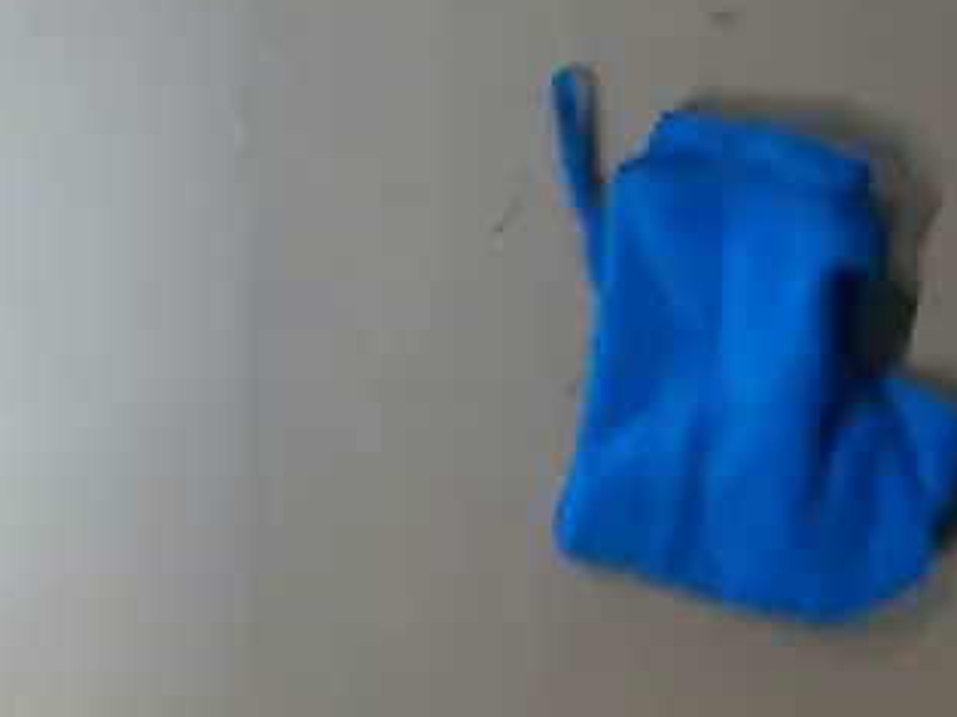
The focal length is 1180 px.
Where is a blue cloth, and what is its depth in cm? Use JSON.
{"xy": [754, 471], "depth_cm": 36.0}
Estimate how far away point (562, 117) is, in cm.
35.2
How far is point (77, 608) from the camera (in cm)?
41.3
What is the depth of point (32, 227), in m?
0.37
